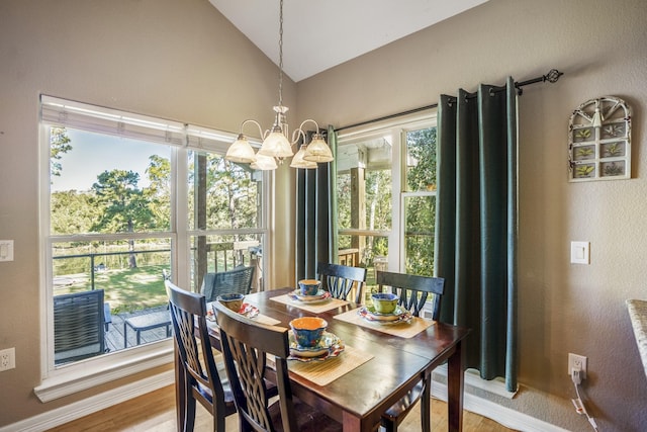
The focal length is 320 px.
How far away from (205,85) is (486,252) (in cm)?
246

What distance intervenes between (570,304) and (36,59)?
343cm

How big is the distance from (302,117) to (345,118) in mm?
577

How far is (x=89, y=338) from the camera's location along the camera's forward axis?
222 centimetres

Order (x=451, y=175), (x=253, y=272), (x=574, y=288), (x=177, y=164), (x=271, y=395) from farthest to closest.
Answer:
(x=253, y=272)
(x=177, y=164)
(x=451, y=175)
(x=574, y=288)
(x=271, y=395)

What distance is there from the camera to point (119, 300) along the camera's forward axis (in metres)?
2.36

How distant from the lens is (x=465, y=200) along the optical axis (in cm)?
204

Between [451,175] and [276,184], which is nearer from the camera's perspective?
[451,175]

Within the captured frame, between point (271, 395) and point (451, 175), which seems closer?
point (271, 395)

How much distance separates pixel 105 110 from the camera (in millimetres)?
2152

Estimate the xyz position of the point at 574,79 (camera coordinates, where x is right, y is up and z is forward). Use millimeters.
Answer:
(1401, 761, 1771)

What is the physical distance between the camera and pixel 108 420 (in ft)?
6.67

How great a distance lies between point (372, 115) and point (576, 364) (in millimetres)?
2154

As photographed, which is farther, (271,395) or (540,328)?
(540,328)

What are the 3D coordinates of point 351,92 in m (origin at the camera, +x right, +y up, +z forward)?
(0.25, 1.11, 2.86)

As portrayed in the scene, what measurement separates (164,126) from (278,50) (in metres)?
1.31

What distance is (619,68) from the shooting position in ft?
5.41

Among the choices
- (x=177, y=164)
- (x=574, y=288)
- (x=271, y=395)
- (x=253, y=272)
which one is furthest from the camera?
(x=253, y=272)

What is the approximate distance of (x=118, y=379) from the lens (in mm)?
2221

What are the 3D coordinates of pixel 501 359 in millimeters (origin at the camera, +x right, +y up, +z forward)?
(1090, -877, 1939)

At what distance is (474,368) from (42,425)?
270 centimetres

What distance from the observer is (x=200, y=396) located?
5.08 ft

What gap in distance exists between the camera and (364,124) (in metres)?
2.73
